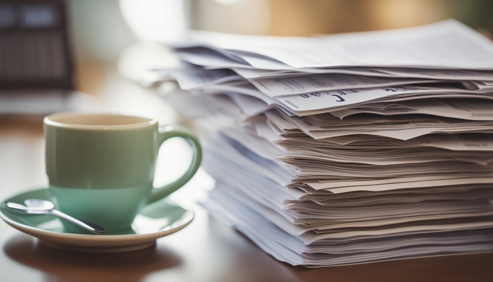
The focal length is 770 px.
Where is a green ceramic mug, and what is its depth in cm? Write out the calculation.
Position in the image: (108, 165)
Edges: (46, 170), (200, 159)
Span in pixels = √((200 − 46)² + (170 − 159)²) = 154 px
Physical span ≈ 10.7 cm
Depth = focal length × physical span ÷ span in pixels = 770 × 10.7 ÷ 154 = 53.5 cm
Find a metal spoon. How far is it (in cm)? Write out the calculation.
Position in the image: (50, 210)
Edges: (8, 202), (105, 230)
Span in pixels = √((105 − 8)² + (230 − 202)²) = 101 px
Physical span ≈ 7.3 cm
Depth = focal length × physical span ÷ span in pixels = 770 × 7.3 ÷ 101 = 55.7 cm
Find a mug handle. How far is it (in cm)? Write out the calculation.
Position in the image: (190, 170)
Edges: (167, 195), (186, 127)
Span in pixels = √((186 − 167)² + (195 − 127)²) = 71 px
Physical span ≈ 5.3 cm
Depth = focal length × physical span ÷ span in pixels = 770 × 5.3 ÷ 71 = 57.5 cm
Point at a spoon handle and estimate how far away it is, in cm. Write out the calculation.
Position in the image: (79, 222)
Edges: (50, 210), (105, 231)
Span in pixels = √((105 − 50)² + (231 − 210)²) = 59 px
Physical span ≈ 4.0 cm
Depth = focal length × physical span ÷ span in pixels = 770 × 4.0 ÷ 59 = 52.2 cm
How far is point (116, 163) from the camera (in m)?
0.526
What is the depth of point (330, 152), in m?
0.506
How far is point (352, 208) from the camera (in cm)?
51.9
